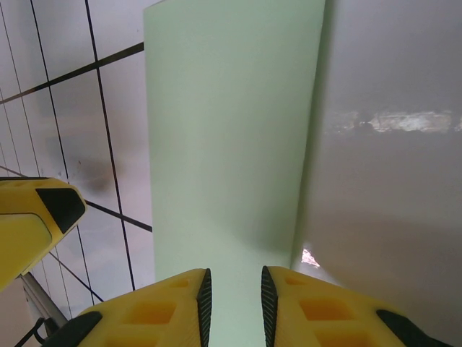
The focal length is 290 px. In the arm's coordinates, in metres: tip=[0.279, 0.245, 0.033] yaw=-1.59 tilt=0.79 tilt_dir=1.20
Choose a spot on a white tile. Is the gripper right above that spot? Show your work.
White tile: pixel (123, 77)
Going straight down, the gripper lands at: (277, 256)
Gap right in the image: about -0.100 m
Gap up in the image: about 0.075 m
Image right, in the arm's axes = (cos(yaw), sin(yaw)) = (cos(-1.59), sin(-1.59)) = (-0.019, -1.000)
Image up, in the arm's axes = (-sin(yaw), cos(yaw)) = (1.000, -0.019)
Move = gap right * image right + gap up * image up = -0.100 * (-0.019, -1.000) + 0.075 * (1.000, -0.019) = (0.077, 0.099) m
Goal = tip + move = (0.279, 0.245) + (0.077, 0.099) = (0.356, 0.344) m
Distance to move = sqrt(0.077^2 + 0.099^2) = 0.125 m
Lined up (within 0.02 m)? 0.125 >= 0.02, so no
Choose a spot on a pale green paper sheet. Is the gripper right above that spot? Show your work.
Pale green paper sheet: pixel (232, 63)
Going straight down, the gripper lands at: (277, 256)
Gap right in the image: about -0.018 m
Gap up in the image: about 0.072 m
Image right, in the arm's axes = (cos(yaw), sin(yaw)) = (cos(-1.59), sin(-1.59)) = (-0.019, -1.000)
Image up, in the arm's axes = (-sin(yaw), cos(yaw)) = (1.000, -0.019)
Move = gap right * image right + gap up * image up = -0.018 * (-0.019, -1.000) + 0.072 * (1.000, -0.019) = (0.072, 0.017) m
Goal = tip + move = (0.279, 0.245) + (0.072, 0.017) = (0.351, 0.262) m
Distance to move = sqrt(0.072^2 + 0.017^2) = 0.074 m
Lined up (within 0.02 m)? 0.074 >= 0.02, so no
